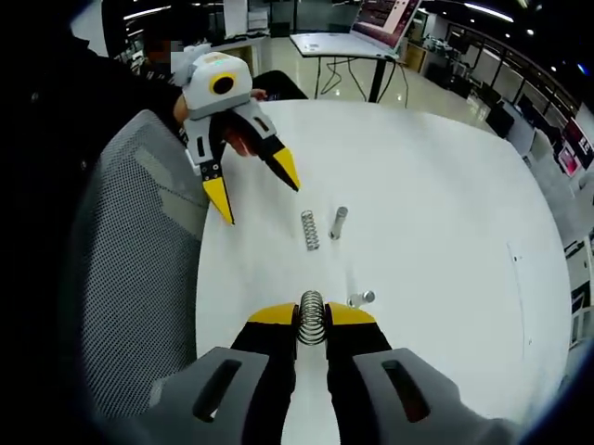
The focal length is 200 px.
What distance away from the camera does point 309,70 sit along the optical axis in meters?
2.236

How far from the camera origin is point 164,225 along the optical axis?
22.0 cm

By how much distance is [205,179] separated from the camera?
0.173 meters

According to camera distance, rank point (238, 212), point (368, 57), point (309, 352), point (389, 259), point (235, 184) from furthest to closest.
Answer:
point (368, 57) → point (235, 184) → point (238, 212) → point (389, 259) → point (309, 352)

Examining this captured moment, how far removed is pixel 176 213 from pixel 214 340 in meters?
0.182

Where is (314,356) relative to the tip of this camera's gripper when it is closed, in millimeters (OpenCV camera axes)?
(7, 90, 54)

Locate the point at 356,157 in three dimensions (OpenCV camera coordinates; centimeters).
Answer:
(9.6, -11.4, 33.8)

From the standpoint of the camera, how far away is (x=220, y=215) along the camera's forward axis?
0.273 metres

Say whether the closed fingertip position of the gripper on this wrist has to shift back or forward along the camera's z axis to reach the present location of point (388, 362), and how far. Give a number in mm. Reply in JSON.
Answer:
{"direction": "back", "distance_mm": 75}

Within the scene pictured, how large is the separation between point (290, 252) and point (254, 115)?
17.4 cm

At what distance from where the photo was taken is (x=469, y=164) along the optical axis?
1.174 ft

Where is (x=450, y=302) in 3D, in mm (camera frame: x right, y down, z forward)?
(207, 118, 203)

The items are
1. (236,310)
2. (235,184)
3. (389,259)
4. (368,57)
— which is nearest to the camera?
(236,310)

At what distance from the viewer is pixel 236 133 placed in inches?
9.00

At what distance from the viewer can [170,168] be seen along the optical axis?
0.765 feet

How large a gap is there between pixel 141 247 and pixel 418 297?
36.0 centimetres

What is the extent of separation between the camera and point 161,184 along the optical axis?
219 mm

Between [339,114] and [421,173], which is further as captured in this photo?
[339,114]

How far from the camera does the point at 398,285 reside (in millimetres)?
222

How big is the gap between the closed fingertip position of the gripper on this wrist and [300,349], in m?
0.102

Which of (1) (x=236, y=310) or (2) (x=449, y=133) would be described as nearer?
(1) (x=236, y=310)

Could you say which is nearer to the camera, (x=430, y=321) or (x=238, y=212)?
(x=430, y=321)

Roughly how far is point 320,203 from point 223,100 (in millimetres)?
190

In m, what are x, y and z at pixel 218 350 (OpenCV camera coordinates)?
(-0.032, 0.050, 0.057)

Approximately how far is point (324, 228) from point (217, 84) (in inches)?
8.52

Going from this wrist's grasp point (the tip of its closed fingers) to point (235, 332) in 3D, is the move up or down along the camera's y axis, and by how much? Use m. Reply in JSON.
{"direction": "down", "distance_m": 0.070}

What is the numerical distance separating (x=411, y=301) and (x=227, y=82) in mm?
327
